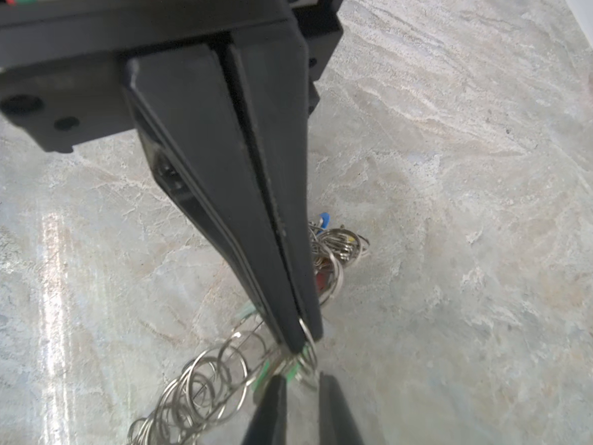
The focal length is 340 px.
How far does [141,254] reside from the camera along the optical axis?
25.0 centimetres

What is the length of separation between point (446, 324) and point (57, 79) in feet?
0.992

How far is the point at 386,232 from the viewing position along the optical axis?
302mm

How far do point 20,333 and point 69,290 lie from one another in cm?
3.4

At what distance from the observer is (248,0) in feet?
0.275

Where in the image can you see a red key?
(320, 277)

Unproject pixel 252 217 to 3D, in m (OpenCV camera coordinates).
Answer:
(-0.011, -0.001, 0.086)

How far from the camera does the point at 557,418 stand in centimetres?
29.3

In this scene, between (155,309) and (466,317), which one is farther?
(466,317)

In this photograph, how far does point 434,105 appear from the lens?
0.361 metres

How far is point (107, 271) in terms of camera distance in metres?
0.241

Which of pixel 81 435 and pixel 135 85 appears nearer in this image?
pixel 135 85

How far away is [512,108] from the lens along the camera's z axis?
15.36 inches

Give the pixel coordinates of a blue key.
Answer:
(323,216)

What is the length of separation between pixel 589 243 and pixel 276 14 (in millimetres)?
425

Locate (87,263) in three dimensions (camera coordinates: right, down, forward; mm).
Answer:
(-144, 26, 240)

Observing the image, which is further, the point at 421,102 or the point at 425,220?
the point at 421,102

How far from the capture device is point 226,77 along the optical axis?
8.8cm

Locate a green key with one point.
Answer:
(290,373)

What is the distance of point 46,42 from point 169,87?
24mm
